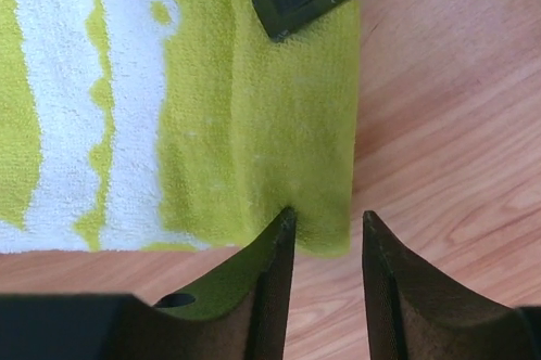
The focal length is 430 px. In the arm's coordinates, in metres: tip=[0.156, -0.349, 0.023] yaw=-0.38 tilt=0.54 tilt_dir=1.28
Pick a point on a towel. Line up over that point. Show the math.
Towel: at (146, 120)
Going straight down, the gripper lands at: (328, 217)
Gap right in the image: about -0.063 m
Gap up in the image: about 0.035 m
Image right, in the arm's axes = (cos(yaw), sin(yaw)) = (cos(-0.38), sin(-0.38)) = (0.929, -0.371)
Image up, in the arm's axes = (-sin(yaw), cos(yaw)) = (0.371, 0.929)
Move = gap right * image right + gap up * image up = -0.063 * (0.929, -0.371) + 0.035 * (0.371, 0.929) = (-0.046, 0.056) m
Target = tip + move = (0.156, -0.349) + (-0.046, 0.056) = (0.110, -0.293) m
Length of the move = sqrt((-0.046)^2 + 0.056^2) = 0.072 m
Lined up before the move (within 0.02 m)? 0.072 >= 0.02, so no
